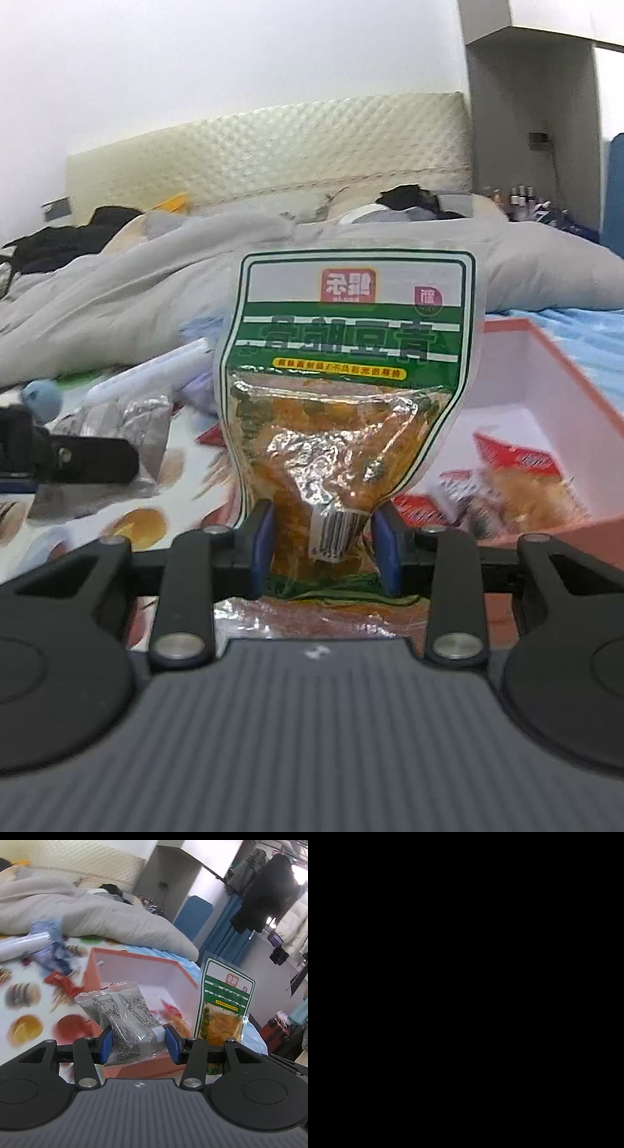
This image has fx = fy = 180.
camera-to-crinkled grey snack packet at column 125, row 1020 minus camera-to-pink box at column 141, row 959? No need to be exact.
Around -16 inches.
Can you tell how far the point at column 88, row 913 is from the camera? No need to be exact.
Around 27 inches.
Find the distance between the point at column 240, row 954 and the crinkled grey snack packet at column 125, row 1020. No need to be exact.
Around 92 inches.
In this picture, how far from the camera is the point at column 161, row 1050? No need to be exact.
Around 6 inches.
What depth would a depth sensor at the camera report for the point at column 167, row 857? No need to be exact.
Around 66 inches.
